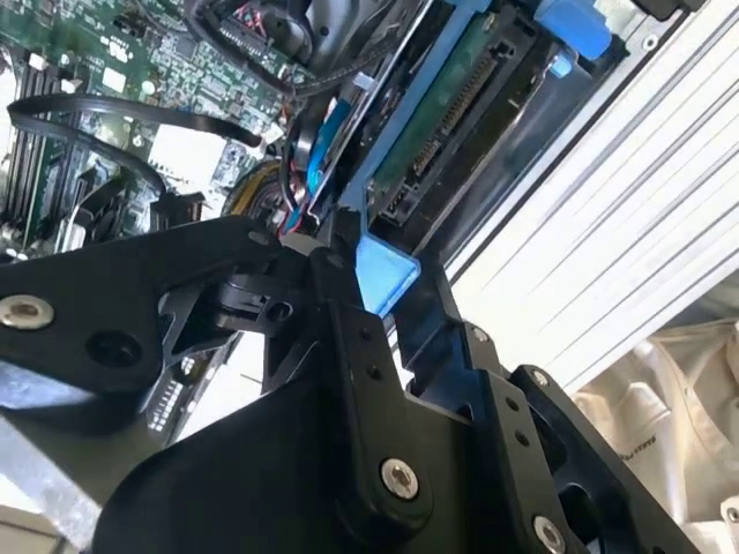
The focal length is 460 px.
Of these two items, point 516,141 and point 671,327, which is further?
point 671,327

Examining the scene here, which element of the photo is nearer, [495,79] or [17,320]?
[17,320]

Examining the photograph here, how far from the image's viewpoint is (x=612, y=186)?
0.359 m

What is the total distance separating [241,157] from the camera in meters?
0.334

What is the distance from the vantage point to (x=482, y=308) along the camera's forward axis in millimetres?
435

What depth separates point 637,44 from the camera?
155mm

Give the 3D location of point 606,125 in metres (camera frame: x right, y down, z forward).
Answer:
(0.176, -0.111, 0.334)

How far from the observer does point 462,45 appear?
0.160m

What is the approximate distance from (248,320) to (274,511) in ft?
0.181

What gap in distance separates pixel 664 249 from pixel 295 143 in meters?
0.332

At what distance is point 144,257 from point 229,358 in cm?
17.5

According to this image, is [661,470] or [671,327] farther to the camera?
[671,327]

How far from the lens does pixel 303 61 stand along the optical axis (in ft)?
0.990

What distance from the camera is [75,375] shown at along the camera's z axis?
0.199ft

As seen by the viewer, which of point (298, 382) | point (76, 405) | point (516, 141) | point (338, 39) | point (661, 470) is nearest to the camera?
point (76, 405)

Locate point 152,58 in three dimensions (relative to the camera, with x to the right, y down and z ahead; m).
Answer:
(-0.142, -0.144, 0.298)

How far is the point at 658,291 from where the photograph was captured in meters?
0.415

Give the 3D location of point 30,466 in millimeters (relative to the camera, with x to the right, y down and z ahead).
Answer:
(-46, 26, 62)

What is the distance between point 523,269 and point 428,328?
12.06 inches

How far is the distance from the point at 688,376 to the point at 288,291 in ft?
2.090

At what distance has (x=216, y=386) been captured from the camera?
0.857 feet

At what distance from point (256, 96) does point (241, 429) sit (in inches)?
11.33

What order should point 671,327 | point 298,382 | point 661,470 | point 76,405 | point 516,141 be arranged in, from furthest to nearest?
point 671,327
point 661,470
point 516,141
point 298,382
point 76,405
